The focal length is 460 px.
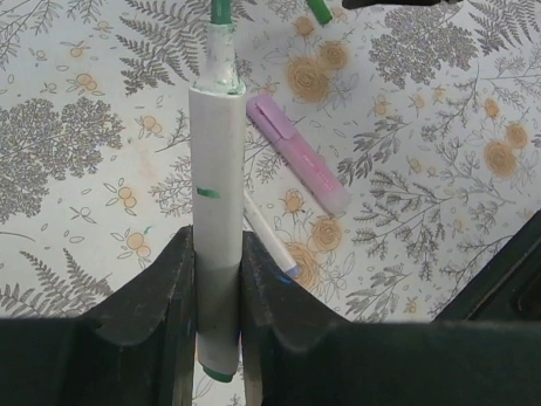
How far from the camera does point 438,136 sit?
0.463 metres

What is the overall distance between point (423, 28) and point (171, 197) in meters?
0.330

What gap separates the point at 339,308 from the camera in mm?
379

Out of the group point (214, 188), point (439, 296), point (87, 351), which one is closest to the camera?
point (87, 351)

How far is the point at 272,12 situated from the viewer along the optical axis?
16.60 inches

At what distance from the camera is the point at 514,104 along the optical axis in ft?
1.692

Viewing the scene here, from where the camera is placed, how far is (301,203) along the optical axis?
38.7cm

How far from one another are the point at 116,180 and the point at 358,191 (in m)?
0.208

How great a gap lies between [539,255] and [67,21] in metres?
0.482

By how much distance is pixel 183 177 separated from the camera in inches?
13.88

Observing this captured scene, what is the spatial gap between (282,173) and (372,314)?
0.137 m

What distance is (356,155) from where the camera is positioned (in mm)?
420

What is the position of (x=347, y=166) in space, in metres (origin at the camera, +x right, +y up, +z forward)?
(0.067, 0.032, 0.413)

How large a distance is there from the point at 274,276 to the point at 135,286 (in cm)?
3.0

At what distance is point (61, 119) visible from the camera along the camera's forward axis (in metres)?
0.325

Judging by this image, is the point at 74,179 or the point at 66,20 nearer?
the point at 74,179

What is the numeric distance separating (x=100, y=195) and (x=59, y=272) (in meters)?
0.060

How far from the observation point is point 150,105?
1.164 ft

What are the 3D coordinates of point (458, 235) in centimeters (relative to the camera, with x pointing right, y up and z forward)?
(17.2, -3.0, 44.4)

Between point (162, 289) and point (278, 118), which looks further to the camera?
point (278, 118)

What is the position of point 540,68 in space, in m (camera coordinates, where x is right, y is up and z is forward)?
(0.306, 0.154, 0.547)

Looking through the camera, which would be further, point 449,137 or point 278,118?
point 449,137

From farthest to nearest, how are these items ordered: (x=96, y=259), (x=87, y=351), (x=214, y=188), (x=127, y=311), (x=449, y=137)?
1. (x=449, y=137)
2. (x=96, y=259)
3. (x=214, y=188)
4. (x=127, y=311)
5. (x=87, y=351)
